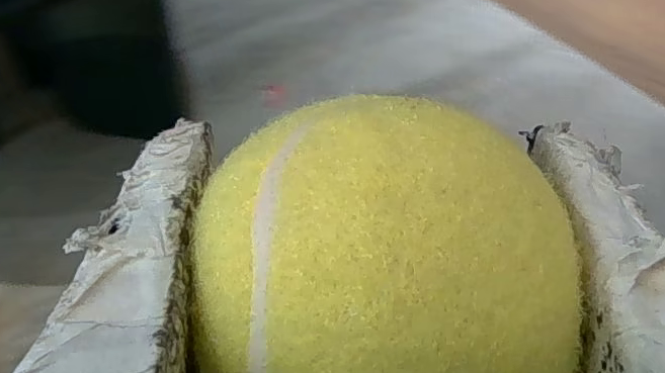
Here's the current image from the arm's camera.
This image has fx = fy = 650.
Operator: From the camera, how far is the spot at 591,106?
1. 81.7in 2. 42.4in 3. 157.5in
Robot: 2
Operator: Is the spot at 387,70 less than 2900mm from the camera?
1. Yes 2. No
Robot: 1
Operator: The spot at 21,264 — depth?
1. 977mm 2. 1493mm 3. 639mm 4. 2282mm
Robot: 1
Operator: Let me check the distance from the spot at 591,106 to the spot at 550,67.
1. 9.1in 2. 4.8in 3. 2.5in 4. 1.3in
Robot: 2
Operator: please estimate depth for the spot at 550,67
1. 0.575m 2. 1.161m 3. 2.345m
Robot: 2
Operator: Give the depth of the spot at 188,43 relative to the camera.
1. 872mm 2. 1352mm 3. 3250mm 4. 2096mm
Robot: 2
